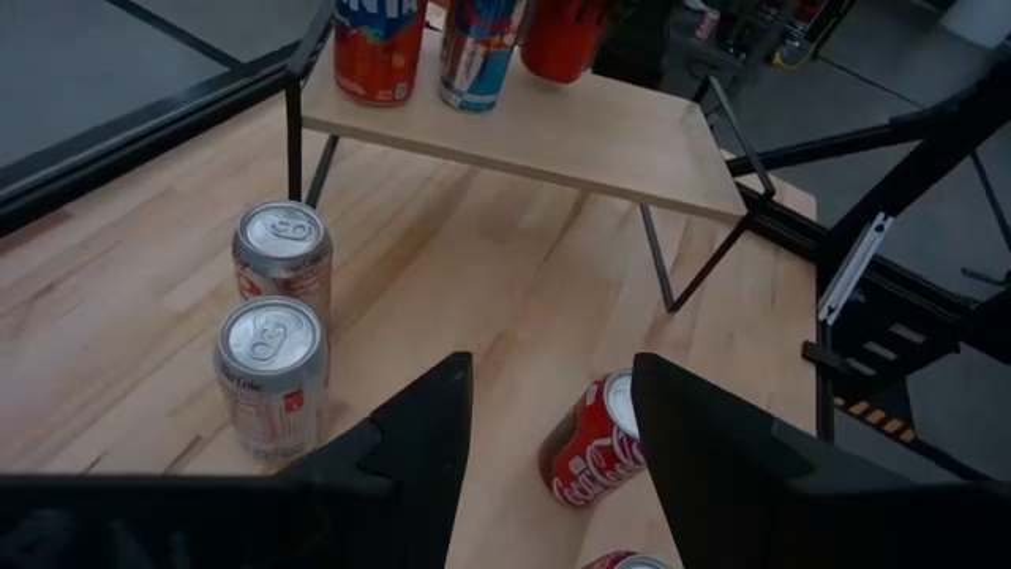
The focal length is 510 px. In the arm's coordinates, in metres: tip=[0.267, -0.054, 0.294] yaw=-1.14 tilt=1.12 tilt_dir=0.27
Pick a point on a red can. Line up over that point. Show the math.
Red can: pixel (594, 440)
Going straight down, the gripper lands: below the picture
Error right in the picture ~ 0.114 m
Error up in the picture ~ 0.095 m
Picture right, in the arm's axes = (cos(yaw), sin(yaw)) = (cos(-1.14), sin(-1.14)) = (0.418, -0.909)
Picture up, in the arm's axes = (-sin(yaw), cos(yaw)) = (0.909, 0.418)
Move = error right * picture right + error up * picture up = 0.114 * (0.418, -0.909) + 0.095 * (0.909, 0.418) = (0.134, -0.064) m
Goal = tip + move = (0.267, -0.054) + (0.134, -0.064) = (0.401, -0.118) m
Distance to move = sqrt(0.134**2 + (-0.064)**2) = 0.148 m
Lined up before the move (within 0.02 m)? 0.148 >= 0.02, so no
